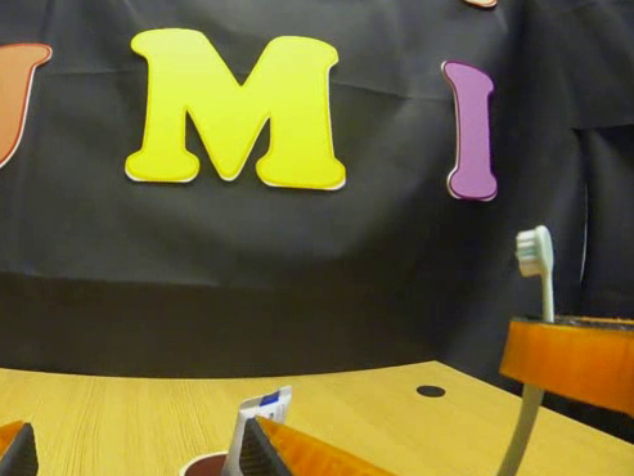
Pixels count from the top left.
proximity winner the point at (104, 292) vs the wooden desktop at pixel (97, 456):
The wooden desktop at pixel (97, 456).
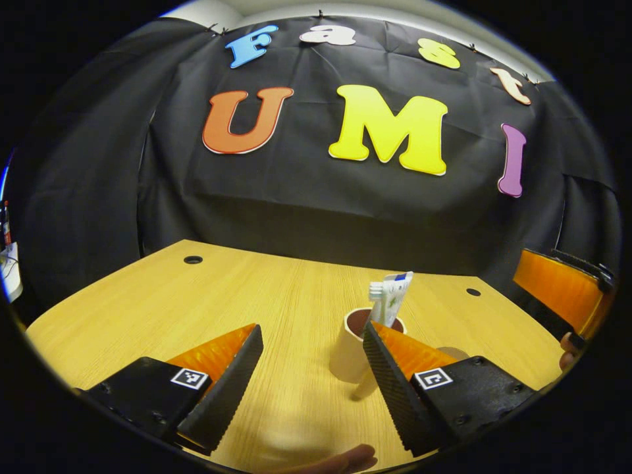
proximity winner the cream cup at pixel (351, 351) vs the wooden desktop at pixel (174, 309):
The cream cup.
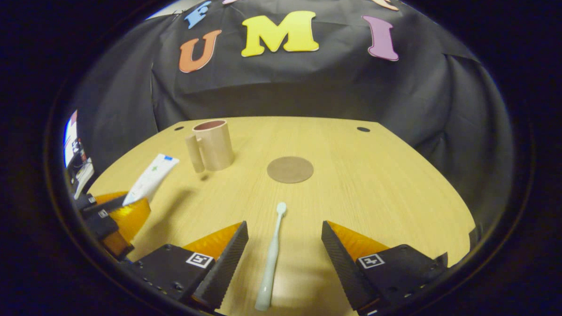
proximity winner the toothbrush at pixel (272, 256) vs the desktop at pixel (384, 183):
The toothbrush.
